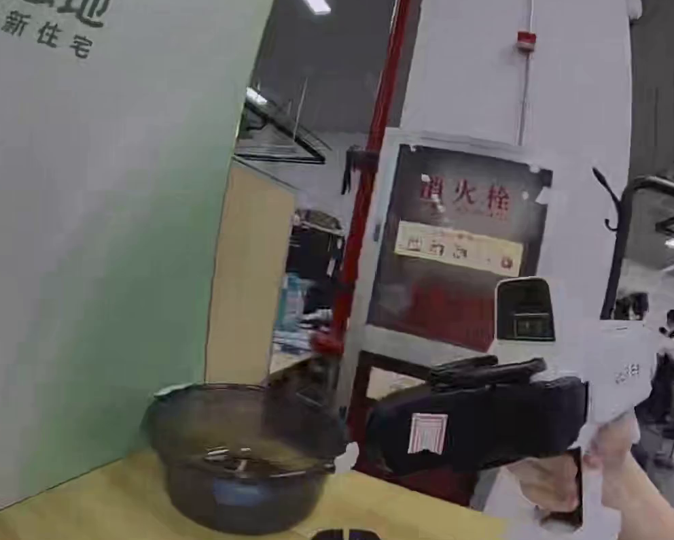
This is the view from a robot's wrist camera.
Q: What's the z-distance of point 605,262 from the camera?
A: 1350 mm
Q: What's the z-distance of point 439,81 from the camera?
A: 1632 mm
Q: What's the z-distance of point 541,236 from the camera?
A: 1252 mm
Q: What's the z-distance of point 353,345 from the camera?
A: 1461 mm
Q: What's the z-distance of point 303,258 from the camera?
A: 3415 mm
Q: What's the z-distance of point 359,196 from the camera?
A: 1738 mm
